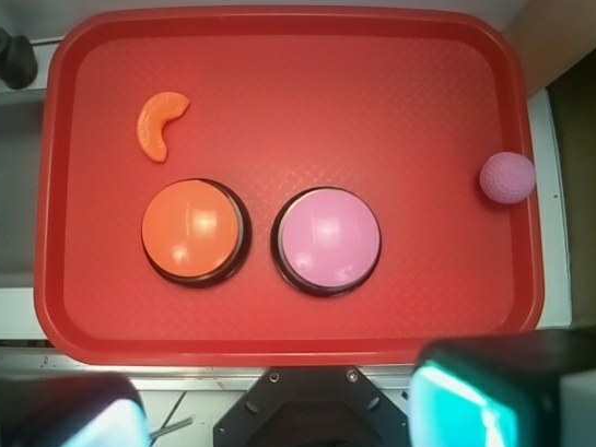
The ball at pixel column 507, row 177: how wide, in cm? Just the number.
=> 4
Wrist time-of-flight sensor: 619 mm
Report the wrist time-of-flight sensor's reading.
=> 619 mm
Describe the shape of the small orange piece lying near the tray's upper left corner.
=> a curved crescent
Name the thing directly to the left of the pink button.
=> the orange button
Please report the distance between the lens and the ball at pixel column 507, row 177. I need it in cm. Just the number.
=> 28
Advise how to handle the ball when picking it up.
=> grip it gently around its sides so it doesn't roll
